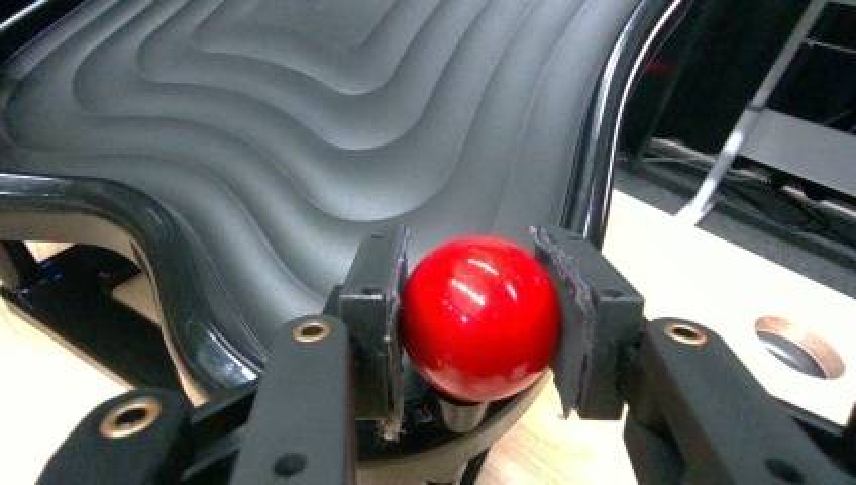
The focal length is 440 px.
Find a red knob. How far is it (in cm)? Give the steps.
Position in the image: (479, 316)
Opposite edges: (439, 247), (520, 391)
Apparent span = √((520 - 439)² + (391 - 247)²) = 165 px
True span ≈ 3.1 cm
Depth = focal length × true span / apparent span = 440 × 3.1 / 165 = 8.3 cm
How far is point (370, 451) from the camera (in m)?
0.088
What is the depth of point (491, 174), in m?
0.145
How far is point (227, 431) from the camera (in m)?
0.064
